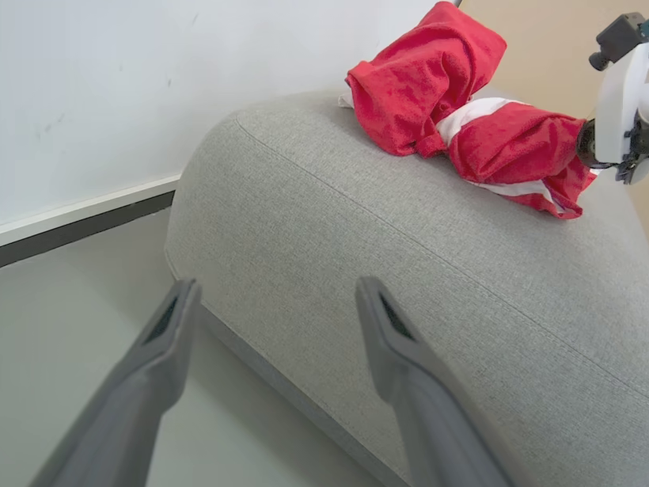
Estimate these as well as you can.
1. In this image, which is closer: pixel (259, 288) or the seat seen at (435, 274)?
The seat seen at (435, 274).
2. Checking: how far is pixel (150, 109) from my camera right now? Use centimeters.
Approximately 59.4 centimeters.
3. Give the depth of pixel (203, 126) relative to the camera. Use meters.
Approximately 0.733 meters.
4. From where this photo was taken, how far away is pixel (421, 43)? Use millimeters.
Approximately 438 millimeters.
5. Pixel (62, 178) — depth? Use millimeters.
Approximately 523 millimeters.
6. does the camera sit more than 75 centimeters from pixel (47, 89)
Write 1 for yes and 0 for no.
0
